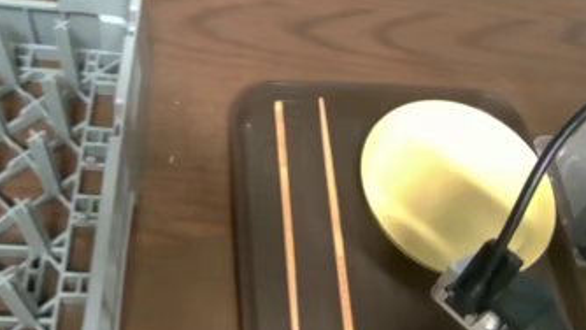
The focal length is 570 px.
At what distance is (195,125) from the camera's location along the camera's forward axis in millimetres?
531

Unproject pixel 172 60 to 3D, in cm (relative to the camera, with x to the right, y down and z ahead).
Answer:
(-12.0, -10.3, 56.7)

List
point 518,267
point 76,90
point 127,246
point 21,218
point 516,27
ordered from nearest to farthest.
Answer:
point 518,267, point 21,218, point 127,246, point 76,90, point 516,27

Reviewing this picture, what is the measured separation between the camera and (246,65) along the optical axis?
57.9cm

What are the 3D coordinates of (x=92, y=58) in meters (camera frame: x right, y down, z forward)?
(-0.191, -0.100, 0.537)

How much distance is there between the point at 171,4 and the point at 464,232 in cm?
37.6

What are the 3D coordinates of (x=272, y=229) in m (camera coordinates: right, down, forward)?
(-0.018, 0.055, 0.484)

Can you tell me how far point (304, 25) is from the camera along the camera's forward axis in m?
0.62

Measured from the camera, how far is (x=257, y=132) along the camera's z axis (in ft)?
1.75

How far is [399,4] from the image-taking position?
66.7cm

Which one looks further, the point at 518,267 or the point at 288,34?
the point at 288,34

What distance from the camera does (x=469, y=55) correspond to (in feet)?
2.11

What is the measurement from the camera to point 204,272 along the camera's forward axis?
457mm

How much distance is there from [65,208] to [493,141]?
39.8 centimetres

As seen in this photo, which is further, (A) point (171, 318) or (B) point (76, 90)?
(B) point (76, 90)

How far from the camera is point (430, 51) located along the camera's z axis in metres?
0.63

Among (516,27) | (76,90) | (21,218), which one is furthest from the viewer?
(516,27)

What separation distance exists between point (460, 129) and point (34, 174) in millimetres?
394

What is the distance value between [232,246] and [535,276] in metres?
0.27

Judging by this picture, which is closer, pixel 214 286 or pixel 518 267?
pixel 518 267

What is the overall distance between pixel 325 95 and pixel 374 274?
18.7cm

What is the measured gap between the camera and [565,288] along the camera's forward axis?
1.654ft

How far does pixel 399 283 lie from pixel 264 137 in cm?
17.8
